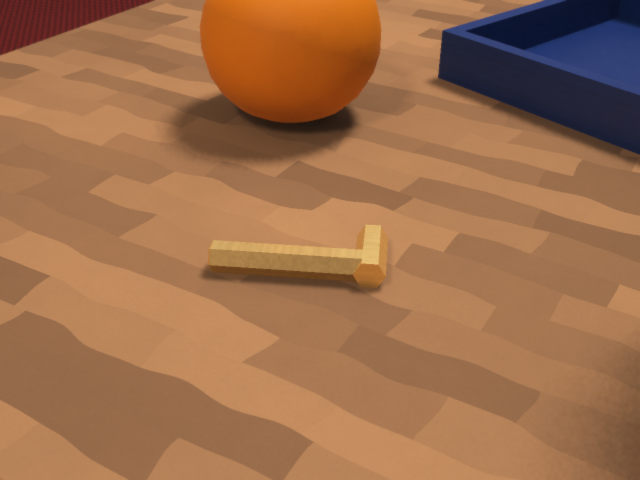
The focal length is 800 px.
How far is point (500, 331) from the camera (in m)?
0.198
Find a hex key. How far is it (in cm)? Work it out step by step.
Location: (306, 259)
Edge pixels: (208, 256), (386, 256)
Size in pixels = 386 - 208 = 178 px
True size: about 4.8 cm
Depth = focal length * true size / size in pixels = 800 * 4.8 / 178 = 21.6 cm
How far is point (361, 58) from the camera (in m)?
0.276
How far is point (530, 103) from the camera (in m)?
0.311
